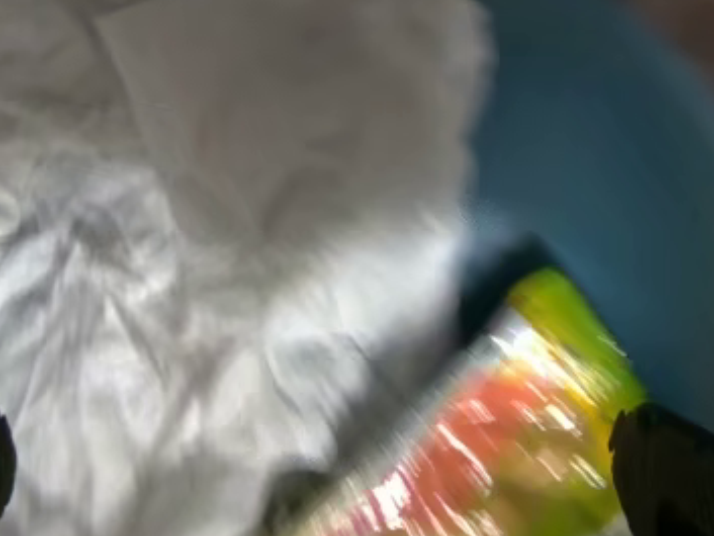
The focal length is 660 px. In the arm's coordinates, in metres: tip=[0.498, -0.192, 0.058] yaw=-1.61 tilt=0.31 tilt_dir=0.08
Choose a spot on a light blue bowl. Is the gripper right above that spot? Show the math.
Light blue bowl: at (621, 168)
Where the gripper would land: (312, 345)
Offset right in the picture ≈ 0.054 m
Offset up in the picture ≈ 0.038 m
Picture right, in the arm's axes = (cos(yaw), sin(yaw)) = (cos(-1.61), sin(-1.61)) = (-0.039, -0.999)
Picture up, in the arm's axes = (-sin(yaw), cos(yaw)) = (0.999, -0.039)
Move = offset right × picture right + offset up × picture up = 0.054 × (-0.039, -0.999) + 0.038 × (0.999, -0.039) = (0.036, -0.055) m
Goal = tip + move = (0.498, -0.192) + (0.036, -0.055) = (0.534, -0.247) m
Distance to move = √(0.036² + (-0.055)²) = 0.066 m
Lined up (within 0.02 m)? 0.066 ≥ 0.02, so no
